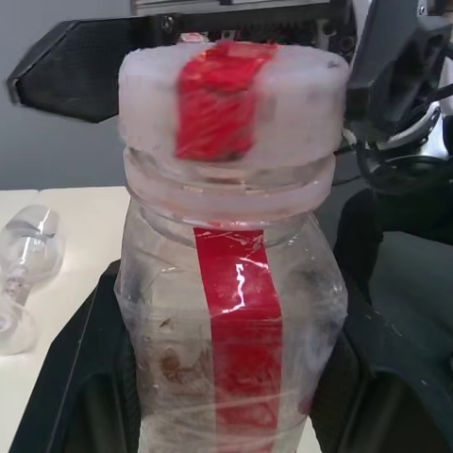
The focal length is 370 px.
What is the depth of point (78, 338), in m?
0.06
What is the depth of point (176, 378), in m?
0.07
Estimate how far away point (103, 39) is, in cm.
10.1
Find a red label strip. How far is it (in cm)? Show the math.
Pixel: (242, 297)
Endpoints: (213, 342), (282, 335)
Apparent span = √((282 - 213)² + (342 - 335)²) = 69 px
Actual span ≈ 1.1 cm
Distance from the camera = focal length · actual span / apparent span = 370 · 1.1 / 69 = 5.9 cm
